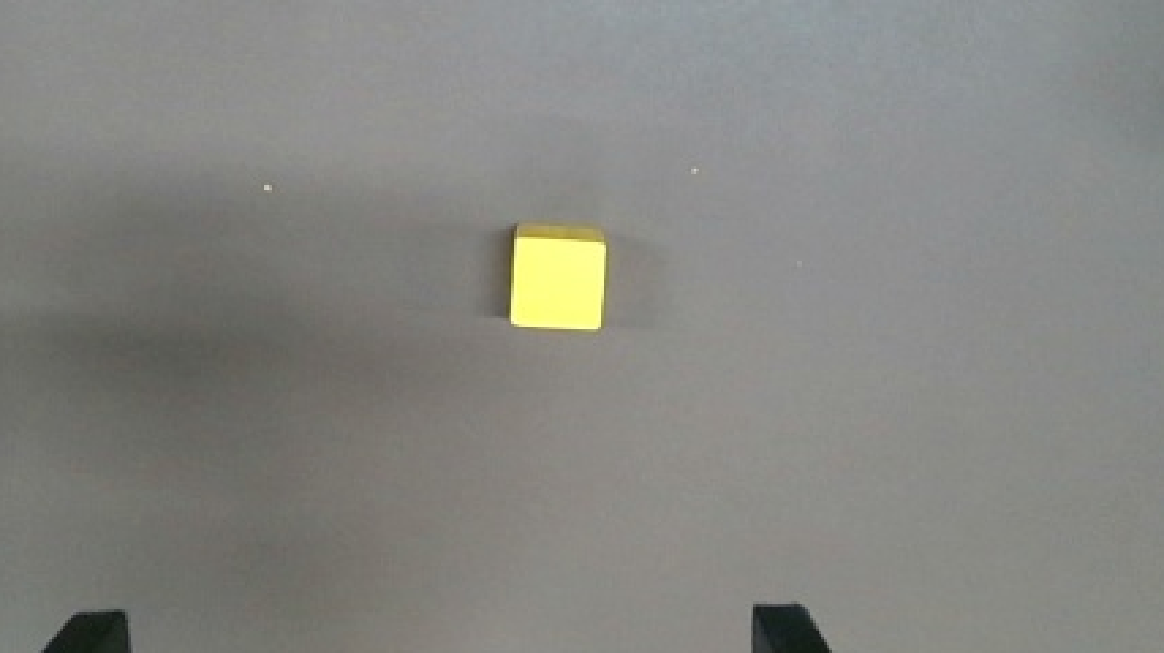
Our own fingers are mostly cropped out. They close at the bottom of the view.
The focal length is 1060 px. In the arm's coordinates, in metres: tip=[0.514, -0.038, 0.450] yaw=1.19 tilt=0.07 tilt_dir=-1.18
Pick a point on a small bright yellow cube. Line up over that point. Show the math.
Small bright yellow cube: at (556, 259)
Going straight down, the gripper lands at: (523, 227)
Gap right in the picture ≈ 0.017 m
Gap up in the picture ≈ -0.016 m
Picture right, in the arm's axes = (cos(yaw), sin(yaw)) = (cos(1.19), sin(1.19)) = (0.372, 0.928)
Picture up, in the arm's axes = (-sin(yaw), cos(yaw)) = (-0.928, 0.372)
Move = gap right · picture right + gap up · picture up = 0.017 · (0.372, 0.928) + (-0.016) · (-0.928, 0.372) = (0.021, 0.010) m
Target = tip + move = (0.514, -0.038) + (0.021, 0.010) = (0.535, -0.028) m
Distance to move = √(0.021² + 0.010²) = 0.023 m
Lined up before moving (within 0.02 m)? 0.023 ≥ 0.02, so no
